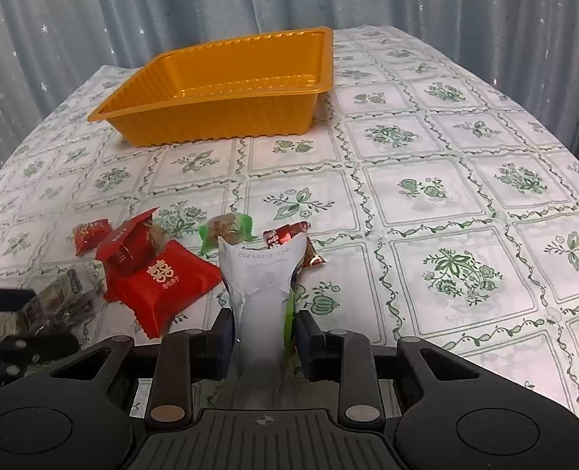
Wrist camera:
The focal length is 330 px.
1. Tell me the distance from the viewpoint to pixel column 181, row 375. Round it.
The camera sees pixel column 181, row 375 at a depth of 3 inches.
2. Say how far pixel column 487, row 188 is from pixel column 84, row 44. Round it.
Going straight from pixel column 487, row 188 to pixel column 84, row 44 covers 38 inches.
3. In three-dimensional space, how far apart are pixel column 103, row 45 and pixel column 181, row 375? Round it.
Pixel column 181, row 375 lies at a distance from pixel column 103, row 45 of about 37 inches.
4. What's the depth of pixel column 253, row 78 in this frame? Round it.
The camera sees pixel column 253, row 78 at a depth of 18 inches.
5. which of pixel column 103, row 45 and pixel column 533, row 299 does the camera see from farther away
From the camera's viewpoint, the farther of pixel column 103, row 45 and pixel column 533, row 299 is pixel column 103, row 45.
6. Compare the depth of pixel column 84, row 44 and pixel column 487, row 188. Which is farther?
Of the pair pixel column 84, row 44 and pixel column 487, row 188, the one farther out is pixel column 84, row 44.
7. What's the camera depth reading for pixel column 549, row 279? Round it.
The z-distance from the camera to pixel column 549, row 279 is 7 inches.
